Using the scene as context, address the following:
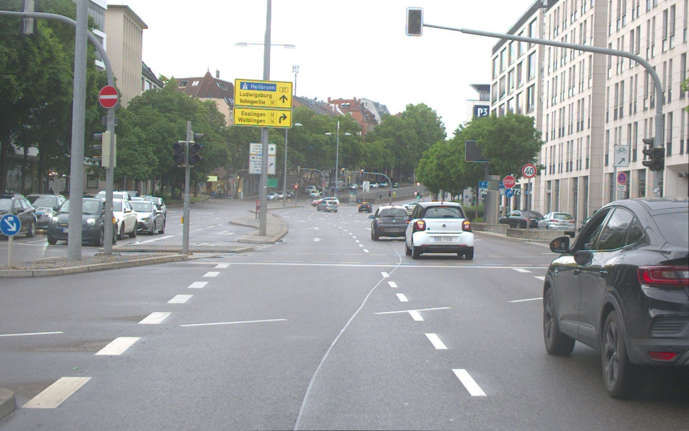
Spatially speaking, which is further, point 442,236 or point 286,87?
point 286,87

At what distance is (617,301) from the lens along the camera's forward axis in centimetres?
965

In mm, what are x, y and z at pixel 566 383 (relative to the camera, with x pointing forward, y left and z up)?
(10638, -1943, -1482)

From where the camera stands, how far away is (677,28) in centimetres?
7644

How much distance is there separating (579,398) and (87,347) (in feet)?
17.8

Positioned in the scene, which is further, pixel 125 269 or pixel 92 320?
pixel 125 269

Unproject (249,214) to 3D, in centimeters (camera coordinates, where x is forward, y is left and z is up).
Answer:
(7755, 585, -19)

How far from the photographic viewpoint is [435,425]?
344 inches

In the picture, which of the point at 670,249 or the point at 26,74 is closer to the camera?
the point at 670,249

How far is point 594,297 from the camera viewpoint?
1044 cm

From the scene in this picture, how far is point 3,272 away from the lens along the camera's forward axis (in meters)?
23.1

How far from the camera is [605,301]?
394 inches

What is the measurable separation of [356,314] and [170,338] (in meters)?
3.62

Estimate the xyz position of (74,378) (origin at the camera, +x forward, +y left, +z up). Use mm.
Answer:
(10570, 2299, -1431)

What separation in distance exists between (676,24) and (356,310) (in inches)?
2524

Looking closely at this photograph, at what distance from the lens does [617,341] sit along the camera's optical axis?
9.59 meters

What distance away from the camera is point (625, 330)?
9397 millimetres

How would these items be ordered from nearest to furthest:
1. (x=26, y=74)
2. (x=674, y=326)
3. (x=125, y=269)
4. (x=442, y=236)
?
(x=674, y=326) → (x=125, y=269) → (x=442, y=236) → (x=26, y=74)

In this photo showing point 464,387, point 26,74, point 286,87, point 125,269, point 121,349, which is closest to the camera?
point 464,387

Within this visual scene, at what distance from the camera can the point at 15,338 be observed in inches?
526

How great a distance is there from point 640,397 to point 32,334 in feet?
24.8

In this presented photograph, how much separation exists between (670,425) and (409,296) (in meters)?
11.1

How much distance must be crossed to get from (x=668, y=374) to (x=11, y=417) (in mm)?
4466
